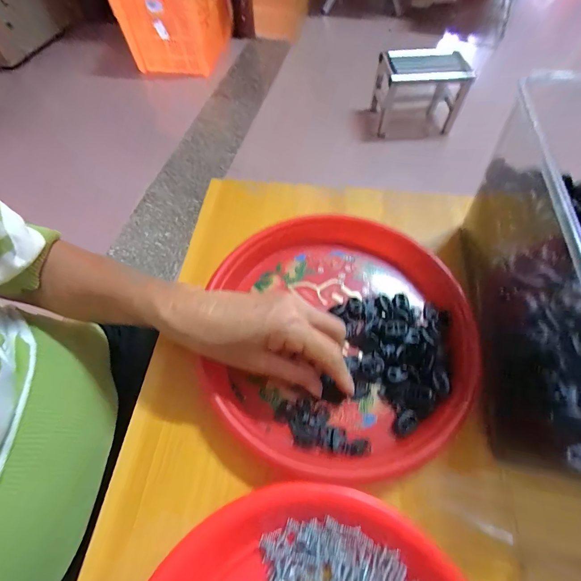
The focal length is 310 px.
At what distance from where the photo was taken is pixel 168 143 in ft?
5.395

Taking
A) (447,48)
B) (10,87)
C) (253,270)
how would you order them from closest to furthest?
1. (253,270)
2. (10,87)
3. (447,48)

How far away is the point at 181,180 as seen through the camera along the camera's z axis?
1142 mm

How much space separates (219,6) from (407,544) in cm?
195.0

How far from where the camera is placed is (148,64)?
57.17 inches

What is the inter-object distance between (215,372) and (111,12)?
1851mm

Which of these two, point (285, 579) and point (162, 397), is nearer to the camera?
point (285, 579)

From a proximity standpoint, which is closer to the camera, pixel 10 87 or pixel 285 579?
pixel 285 579

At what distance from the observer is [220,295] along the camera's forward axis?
0.758 feet

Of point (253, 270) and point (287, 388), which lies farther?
point (253, 270)

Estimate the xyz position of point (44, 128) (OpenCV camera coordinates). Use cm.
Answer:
(-133.7, -88.2, 167.7)

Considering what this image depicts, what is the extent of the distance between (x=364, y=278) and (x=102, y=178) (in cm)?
197.7

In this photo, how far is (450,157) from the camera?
52.98 inches

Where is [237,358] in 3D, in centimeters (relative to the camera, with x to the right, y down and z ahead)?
(-3.8, 5.0, 22.5)

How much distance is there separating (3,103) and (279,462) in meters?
2.314

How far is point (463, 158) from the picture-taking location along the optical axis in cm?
132.3

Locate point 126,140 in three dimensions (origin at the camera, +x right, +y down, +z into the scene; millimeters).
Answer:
(-905, -831, 1702)

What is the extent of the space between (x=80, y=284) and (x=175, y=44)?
159.4 cm

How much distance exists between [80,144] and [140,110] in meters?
0.414

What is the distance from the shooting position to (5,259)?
242 mm

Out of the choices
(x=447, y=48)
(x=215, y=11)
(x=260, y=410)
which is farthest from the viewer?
(x=447, y=48)

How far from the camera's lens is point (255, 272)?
32.3 cm

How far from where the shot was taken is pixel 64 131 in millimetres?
1702
